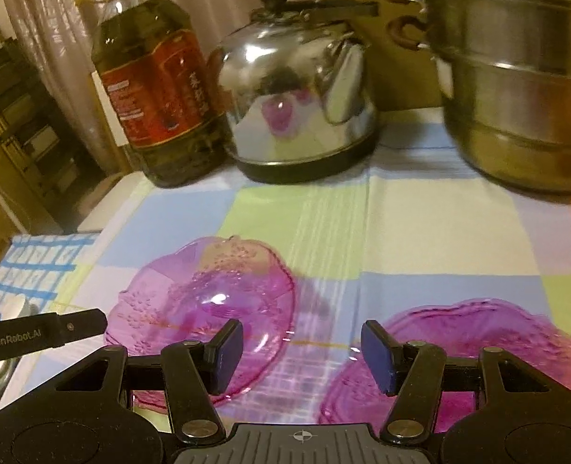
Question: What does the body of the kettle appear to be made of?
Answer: Polished metal, likely stainless steel

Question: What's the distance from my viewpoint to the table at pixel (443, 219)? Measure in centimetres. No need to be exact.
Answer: 34 cm

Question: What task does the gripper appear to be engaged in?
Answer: The gripper appears to be reaching toward the dishes on the table, possibly to pick one up or move it.

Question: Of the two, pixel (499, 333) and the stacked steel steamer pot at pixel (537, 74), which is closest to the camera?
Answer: pixel (499, 333)

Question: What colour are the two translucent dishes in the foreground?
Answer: The two translucent dishes are pink.

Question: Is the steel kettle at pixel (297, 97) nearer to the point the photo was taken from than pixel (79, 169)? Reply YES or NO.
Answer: YES

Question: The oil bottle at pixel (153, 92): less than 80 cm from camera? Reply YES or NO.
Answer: YES

